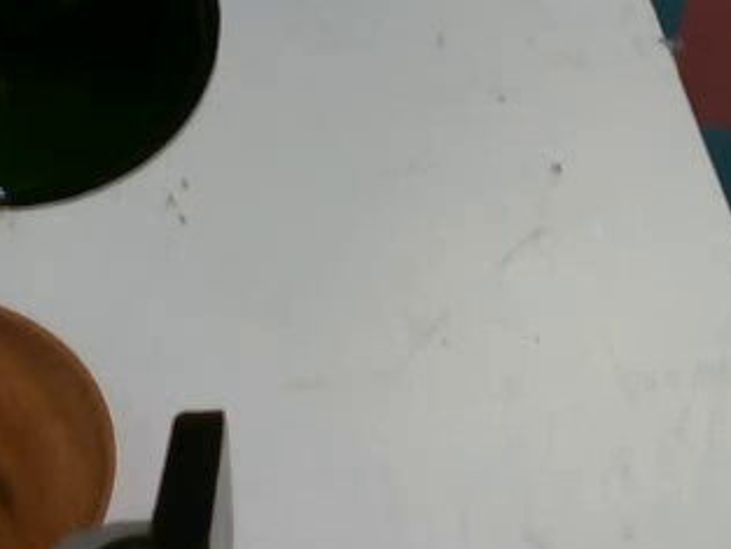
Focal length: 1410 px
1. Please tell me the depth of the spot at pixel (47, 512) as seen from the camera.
Roughly 47 cm.
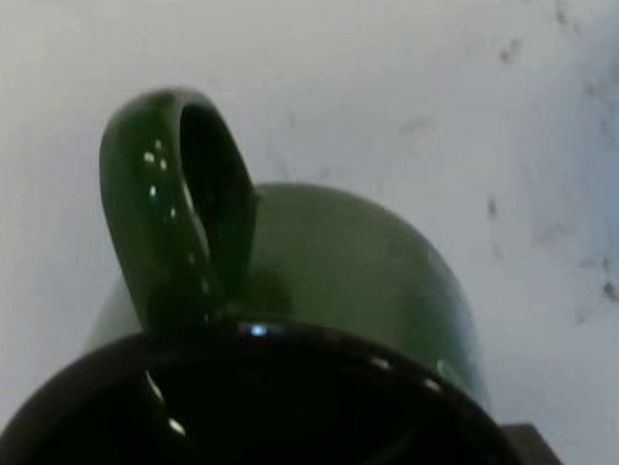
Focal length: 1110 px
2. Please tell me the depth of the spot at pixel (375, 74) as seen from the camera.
Roughly 32 cm.
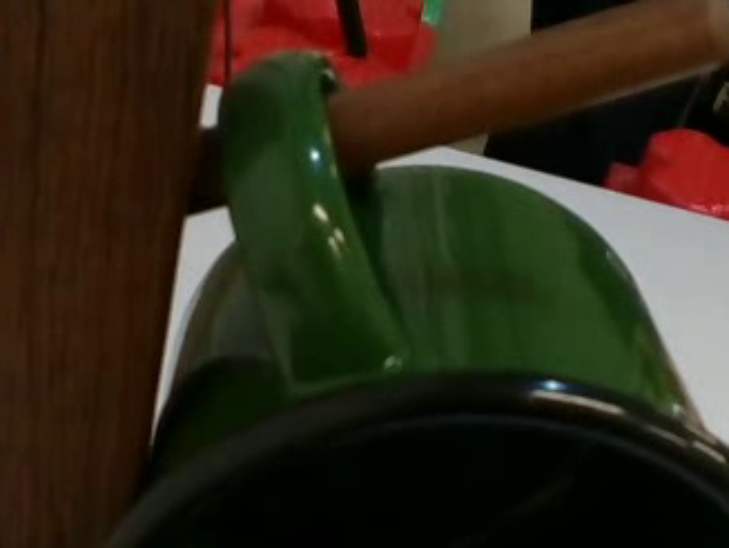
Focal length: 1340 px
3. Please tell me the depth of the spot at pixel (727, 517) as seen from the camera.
Roughly 15 cm.
